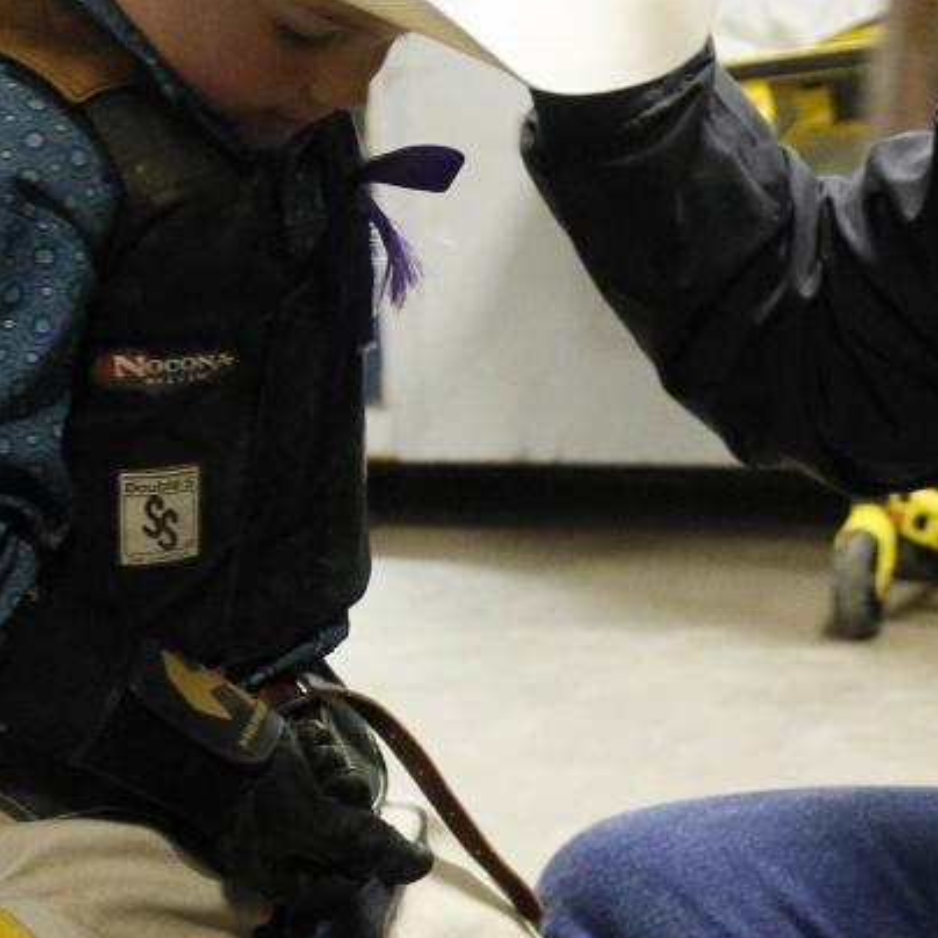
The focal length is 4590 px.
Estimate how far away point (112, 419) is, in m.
1.768
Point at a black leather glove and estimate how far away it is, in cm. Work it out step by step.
Location: (249, 785)
Edge pixels: (124, 697), (395, 885)
Size in pixels = √((395 − 124)² + (885 − 697)²) = 330 px
True size ≈ 13.0 cm
Distance = focal length × true size ÷ size in pixels = 4590 × 13.0 ÷ 330 = 180.8 cm
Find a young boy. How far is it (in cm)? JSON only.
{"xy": [193, 720], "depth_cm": 178.6}
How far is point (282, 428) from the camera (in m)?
1.857
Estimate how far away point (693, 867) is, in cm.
202.0
